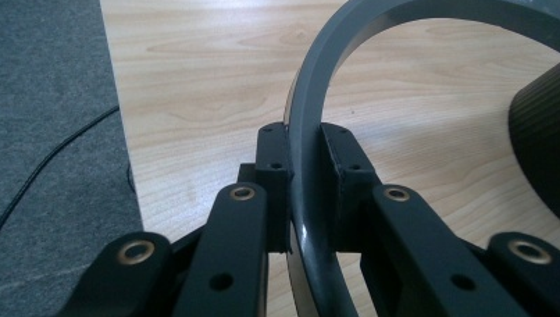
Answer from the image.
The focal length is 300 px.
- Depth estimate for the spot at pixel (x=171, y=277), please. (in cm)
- 6.3 centimetres
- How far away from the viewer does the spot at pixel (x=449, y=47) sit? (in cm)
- 33.5 centimetres
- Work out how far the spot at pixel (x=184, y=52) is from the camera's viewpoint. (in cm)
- 25.0 centimetres
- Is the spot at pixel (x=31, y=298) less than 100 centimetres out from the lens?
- Yep
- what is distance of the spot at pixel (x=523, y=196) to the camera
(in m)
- 0.273 metres
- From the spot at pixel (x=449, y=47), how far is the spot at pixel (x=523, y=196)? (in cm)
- 17.5 centimetres
